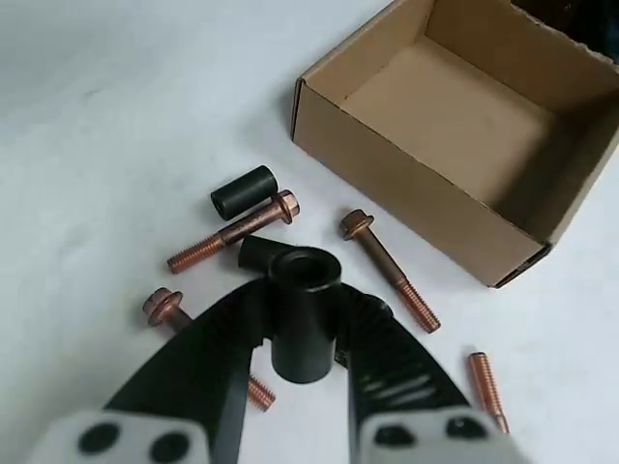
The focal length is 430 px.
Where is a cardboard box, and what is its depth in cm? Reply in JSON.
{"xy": [458, 110], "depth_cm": 31.1}
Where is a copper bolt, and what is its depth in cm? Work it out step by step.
Position in the image: (355, 224)
Edges: (347, 215), (435, 316)
Apparent size = sqrt((435 - 347)^2 + (316 - 215)^2) = 134 px
Actual size ≈ 7.0 cm
Distance from the camera = focal length * actual size / apparent size = 430 * 7.0 / 134 = 22.5 cm
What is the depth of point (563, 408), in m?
0.216
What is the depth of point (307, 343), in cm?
12.7
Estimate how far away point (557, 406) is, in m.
0.217
